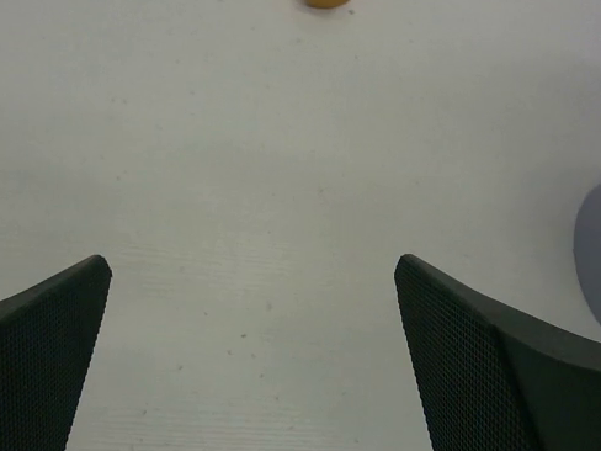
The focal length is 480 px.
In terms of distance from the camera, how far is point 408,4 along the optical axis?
1.594ft

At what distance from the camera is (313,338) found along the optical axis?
375 millimetres

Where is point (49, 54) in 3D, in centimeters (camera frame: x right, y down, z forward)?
(-17.8, -12.1, 32.5)

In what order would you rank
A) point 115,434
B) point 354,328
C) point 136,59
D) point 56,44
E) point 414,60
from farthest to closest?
1. point 414,60
2. point 354,328
3. point 136,59
4. point 56,44
5. point 115,434

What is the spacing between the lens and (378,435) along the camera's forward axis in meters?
0.384

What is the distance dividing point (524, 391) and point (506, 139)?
0.482 meters

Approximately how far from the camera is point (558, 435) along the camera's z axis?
0.069 meters

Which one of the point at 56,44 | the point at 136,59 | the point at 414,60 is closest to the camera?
the point at 56,44

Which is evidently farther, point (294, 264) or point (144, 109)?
point (294, 264)

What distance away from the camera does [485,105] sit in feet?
1.664

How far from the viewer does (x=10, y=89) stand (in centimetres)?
31.0

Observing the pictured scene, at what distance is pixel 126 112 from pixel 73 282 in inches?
9.54

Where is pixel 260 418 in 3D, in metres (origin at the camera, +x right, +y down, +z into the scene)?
(-0.029, 0.138, 0.345)

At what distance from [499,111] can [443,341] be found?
1.517 feet

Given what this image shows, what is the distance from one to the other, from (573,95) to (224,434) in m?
0.536

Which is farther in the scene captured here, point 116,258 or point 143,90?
point 143,90

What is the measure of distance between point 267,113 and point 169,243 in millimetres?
135

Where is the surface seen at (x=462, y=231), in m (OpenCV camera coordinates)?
(0.152, 0.005, 0.461)

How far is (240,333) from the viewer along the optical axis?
0.350 meters

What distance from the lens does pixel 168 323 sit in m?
0.329

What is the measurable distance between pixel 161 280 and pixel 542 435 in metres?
0.291

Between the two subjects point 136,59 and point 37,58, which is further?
point 136,59

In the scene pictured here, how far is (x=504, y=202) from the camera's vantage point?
0.492 meters
